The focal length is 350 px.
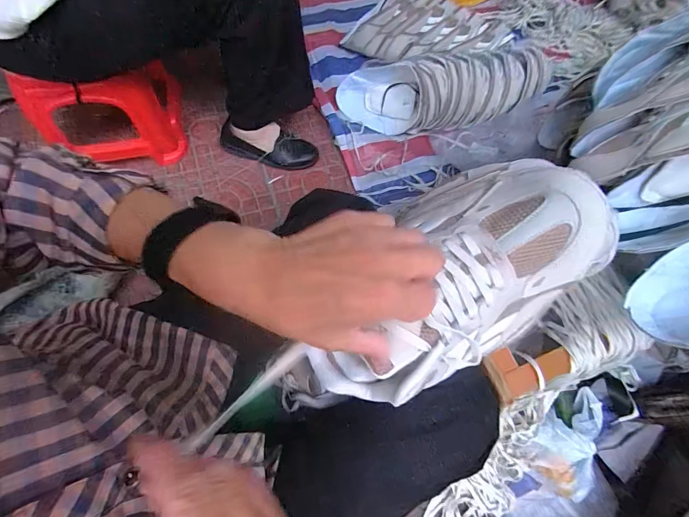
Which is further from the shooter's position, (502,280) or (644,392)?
(644,392)

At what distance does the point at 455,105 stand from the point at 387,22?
32.8 centimetres

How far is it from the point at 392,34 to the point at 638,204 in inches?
33.16

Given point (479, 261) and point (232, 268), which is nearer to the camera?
point (232, 268)

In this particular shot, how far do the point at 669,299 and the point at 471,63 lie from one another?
2.320 ft

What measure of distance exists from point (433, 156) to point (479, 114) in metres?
0.164

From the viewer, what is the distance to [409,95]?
96.3cm

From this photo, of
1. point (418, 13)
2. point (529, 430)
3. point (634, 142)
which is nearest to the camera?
point (634, 142)

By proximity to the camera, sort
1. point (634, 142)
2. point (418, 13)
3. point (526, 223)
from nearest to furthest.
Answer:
1. point (526, 223)
2. point (634, 142)
3. point (418, 13)

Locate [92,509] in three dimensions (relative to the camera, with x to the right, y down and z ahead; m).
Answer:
(-0.146, 0.145, 0.205)

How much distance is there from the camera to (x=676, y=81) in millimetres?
369

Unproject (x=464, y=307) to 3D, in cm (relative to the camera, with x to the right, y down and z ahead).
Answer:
(9.6, 3.9, 28.1)

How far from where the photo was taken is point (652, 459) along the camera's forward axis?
0.754 m

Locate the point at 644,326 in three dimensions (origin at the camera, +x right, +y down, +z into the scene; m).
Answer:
(0.354, 0.080, 0.419)

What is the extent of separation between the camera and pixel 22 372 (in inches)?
7.87

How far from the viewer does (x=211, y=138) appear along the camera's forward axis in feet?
3.002

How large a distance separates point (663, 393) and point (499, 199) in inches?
27.41

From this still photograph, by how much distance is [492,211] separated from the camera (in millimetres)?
303

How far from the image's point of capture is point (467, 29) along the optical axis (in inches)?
38.45

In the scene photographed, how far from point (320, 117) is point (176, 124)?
37.3cm

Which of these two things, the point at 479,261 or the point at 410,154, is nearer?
the point at 479,261

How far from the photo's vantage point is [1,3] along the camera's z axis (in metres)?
0.507

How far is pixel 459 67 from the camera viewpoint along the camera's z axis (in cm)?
89.2
